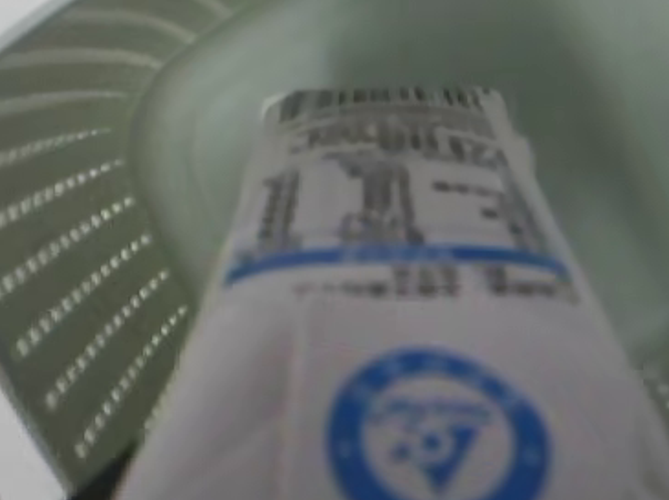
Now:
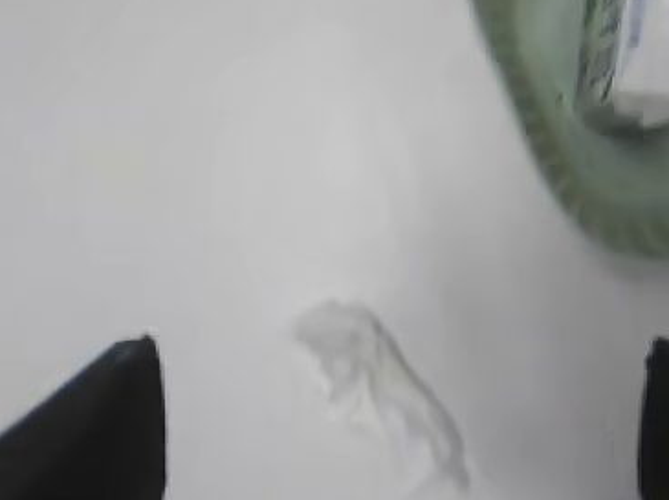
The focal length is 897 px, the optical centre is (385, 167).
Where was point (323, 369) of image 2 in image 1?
out of view
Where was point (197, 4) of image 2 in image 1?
out of view
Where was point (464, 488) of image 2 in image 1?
out of view
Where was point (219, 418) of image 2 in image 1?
out of view
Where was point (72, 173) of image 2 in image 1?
out of view
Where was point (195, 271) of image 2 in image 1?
out of view
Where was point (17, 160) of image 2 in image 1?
out of view
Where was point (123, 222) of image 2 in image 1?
out of view
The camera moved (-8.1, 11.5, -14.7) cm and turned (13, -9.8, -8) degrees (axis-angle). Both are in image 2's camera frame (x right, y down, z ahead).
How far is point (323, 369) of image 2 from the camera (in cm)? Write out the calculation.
In image 1: out of view, so can't triangulate
Depth by eye ≈ 36.8 cm
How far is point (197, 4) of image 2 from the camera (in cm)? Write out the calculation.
In image 1: out of view, so can't triangulate
Depth by eye ≈ 39.1 cm
